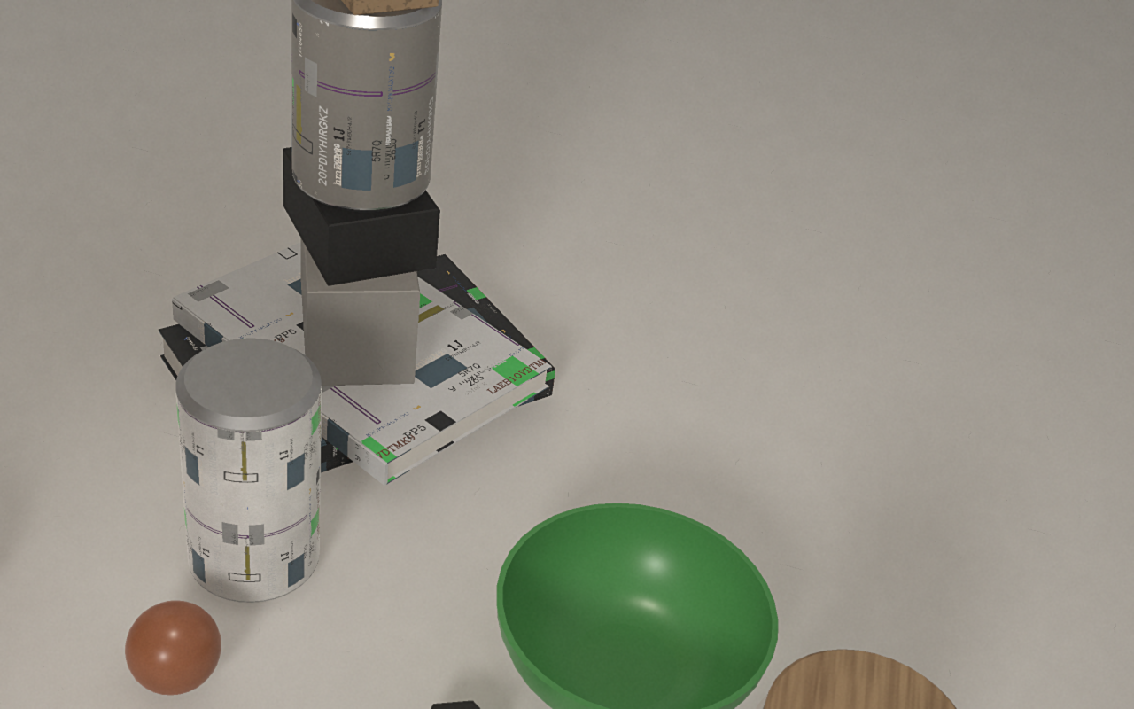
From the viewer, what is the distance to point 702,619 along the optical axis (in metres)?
0.700

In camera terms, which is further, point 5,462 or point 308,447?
point 5,462

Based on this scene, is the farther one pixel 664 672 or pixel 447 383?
pixel 447 383

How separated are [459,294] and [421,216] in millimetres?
153

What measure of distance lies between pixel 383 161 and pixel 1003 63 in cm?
81.7

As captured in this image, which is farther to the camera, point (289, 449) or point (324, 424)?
point (324, 424)

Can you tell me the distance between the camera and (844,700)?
20.14 inches

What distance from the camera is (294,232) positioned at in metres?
0.953

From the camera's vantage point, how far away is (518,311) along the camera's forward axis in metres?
0.911

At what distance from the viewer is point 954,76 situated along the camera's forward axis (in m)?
1.281

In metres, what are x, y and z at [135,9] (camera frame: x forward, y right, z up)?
(1.191, -0.372, 0.297)

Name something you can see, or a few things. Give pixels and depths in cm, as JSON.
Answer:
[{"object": "can", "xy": [363, 104], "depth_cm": 68.1}, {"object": "ball", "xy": [173, 647], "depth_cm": 61.7}]

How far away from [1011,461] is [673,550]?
0.260m

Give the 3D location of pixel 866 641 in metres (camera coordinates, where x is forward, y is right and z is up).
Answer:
(0.719, 0.156, -0.149)

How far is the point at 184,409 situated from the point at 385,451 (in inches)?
5.43

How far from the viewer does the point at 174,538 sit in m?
0.719

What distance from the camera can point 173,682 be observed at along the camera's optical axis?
2.036ft

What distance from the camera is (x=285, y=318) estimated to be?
32.10 inches
